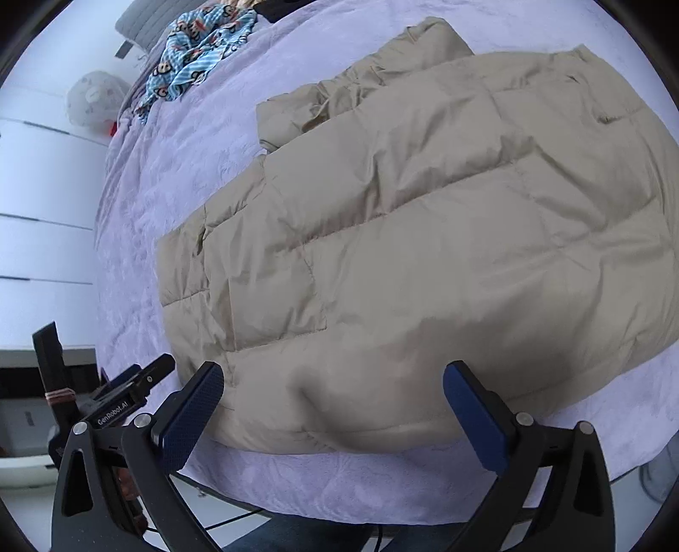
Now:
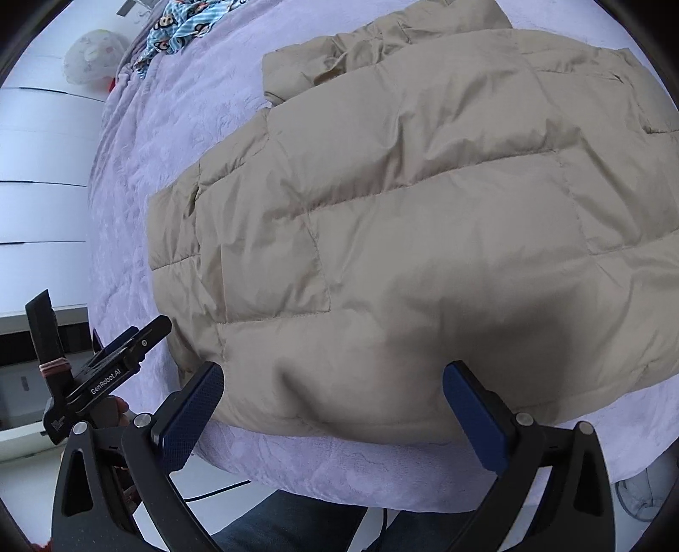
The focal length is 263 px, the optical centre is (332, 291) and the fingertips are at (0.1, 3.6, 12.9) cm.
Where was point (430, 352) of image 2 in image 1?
[417, 354]
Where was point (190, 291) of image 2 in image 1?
[200, 323]
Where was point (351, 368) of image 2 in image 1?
[350, 377]
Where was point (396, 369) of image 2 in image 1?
[391, 373]
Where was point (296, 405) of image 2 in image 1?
[301, 418]
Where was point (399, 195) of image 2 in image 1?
[379, 222]
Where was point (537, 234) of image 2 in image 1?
[502, 238]
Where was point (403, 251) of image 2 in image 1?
[385, 268]
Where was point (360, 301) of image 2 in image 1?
[351, 315]
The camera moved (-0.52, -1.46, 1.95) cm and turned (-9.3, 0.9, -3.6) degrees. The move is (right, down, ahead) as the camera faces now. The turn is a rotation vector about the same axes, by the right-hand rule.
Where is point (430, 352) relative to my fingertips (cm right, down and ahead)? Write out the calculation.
In image 1: (417, 354)
Lens distortion: small
With the camera's turn undone = (417, 354) rotated by (9.3, -0.9, 3.6) degrees = (408, 315)
Disparity in y = 315 - 352 = -37 px
Pixels from centre = 315 - 291 = 24 px
Depth = (focal length × move down - pixels from centre × move ahead) / disparity = (263 × (-1.46) - 24 × 1.95) / (-37) = (-383.98 - 46.8) / (-37) = -430.78 / (-37) = 11.6 cm
Right of the camera ≈ 4.6 cm
Down from the camera ≈ 2.9 cm
From the fingertips = (right, down, depth) - fingertips = (4.6, 2.9, 11.6) - (0.1, 3.6, 12.9) = (4.5, -0.7, -1.3) cm
If I closed now, would that point be between the fingertips? maybe
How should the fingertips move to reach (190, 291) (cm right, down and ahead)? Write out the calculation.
In image 1: (200, 323)
Lens distortion: too large to triangulate
Estimated depth ≈ 20.5 cm
Right of the camera ≈ -12.4 cm
Down from the camera ≈ 0.1 cm
From the fingertips = (right, down, depth) - fingertips = (-12.4, 0.1, 20.5) - (0.1, 3.6, 12.9) = (-12.5, -3.5, 7.6) cm
If I closed now, would that point be between the fingertips? no
